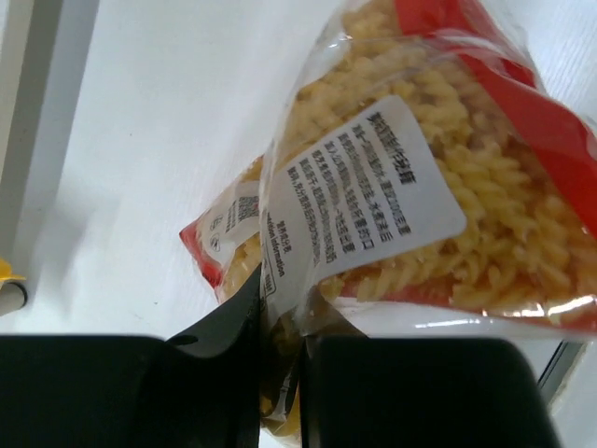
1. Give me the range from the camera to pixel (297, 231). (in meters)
About 0.099 meters
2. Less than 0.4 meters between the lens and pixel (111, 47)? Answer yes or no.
Yes
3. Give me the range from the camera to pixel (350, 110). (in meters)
About 0.109 meters
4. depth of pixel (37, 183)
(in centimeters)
About 30.0 centimeters
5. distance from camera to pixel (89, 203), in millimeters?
About 296 millimeters
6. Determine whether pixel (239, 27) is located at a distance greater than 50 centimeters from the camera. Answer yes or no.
No
